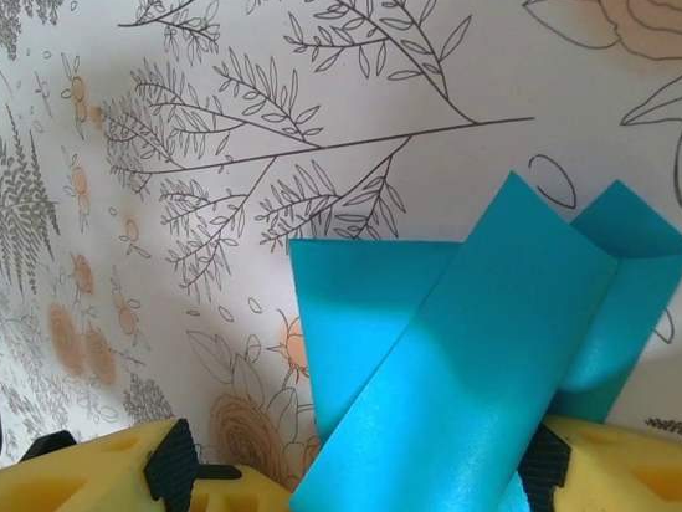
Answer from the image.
[request] Does the blue paper seen at 450,373 lie on the left-hand or right-hand side of the gripper?
A) left
B) right
[reply] B)
[request] Find the gripper-frame vertical offset from the pointing axis to the blue paper seen at 450,373.
[reply] up 1.4 cm
